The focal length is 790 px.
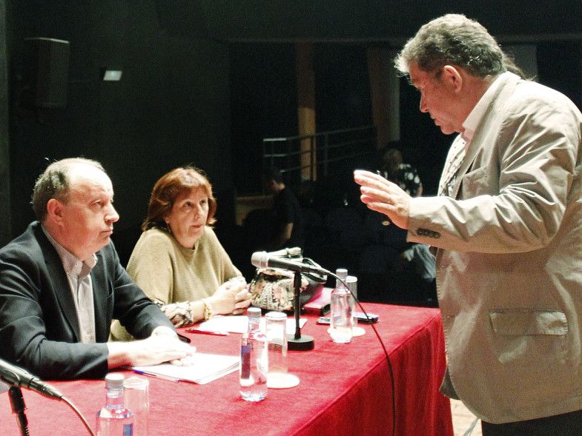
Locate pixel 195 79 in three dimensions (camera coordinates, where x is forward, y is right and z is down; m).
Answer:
(6.64, -0.80, -1.17)

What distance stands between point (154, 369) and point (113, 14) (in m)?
4.83

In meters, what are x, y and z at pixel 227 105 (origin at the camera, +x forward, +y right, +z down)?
(6.56, -0.52, -0.93)

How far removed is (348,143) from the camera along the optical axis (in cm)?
632

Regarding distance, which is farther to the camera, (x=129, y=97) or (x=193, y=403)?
(x=129, y=97)

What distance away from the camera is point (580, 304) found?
177 cm

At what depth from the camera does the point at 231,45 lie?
6.49 meters

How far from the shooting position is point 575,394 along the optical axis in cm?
178

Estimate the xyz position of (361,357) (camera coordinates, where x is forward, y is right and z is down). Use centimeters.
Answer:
(231, 20, 41)

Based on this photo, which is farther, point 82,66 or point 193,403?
point 82,66

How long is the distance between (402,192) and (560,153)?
1.13 feet

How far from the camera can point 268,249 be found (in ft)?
20.9

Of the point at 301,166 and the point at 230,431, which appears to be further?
the point at 301,166

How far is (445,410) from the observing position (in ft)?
9.68

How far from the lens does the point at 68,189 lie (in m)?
2.23

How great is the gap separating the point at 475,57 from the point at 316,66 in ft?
14.9

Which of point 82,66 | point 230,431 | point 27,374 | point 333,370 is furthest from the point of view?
point 82,66

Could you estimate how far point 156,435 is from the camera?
1.61 metres

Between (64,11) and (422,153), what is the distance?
2.94m

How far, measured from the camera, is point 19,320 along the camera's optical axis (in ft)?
6.63

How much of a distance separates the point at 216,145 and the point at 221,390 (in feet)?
15.9

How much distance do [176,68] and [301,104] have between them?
1141 millimetres

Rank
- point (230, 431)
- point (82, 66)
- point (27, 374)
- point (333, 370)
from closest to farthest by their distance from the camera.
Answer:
point (27, 374) → point (230, 431) → point (333, 370) → point (82, 66)
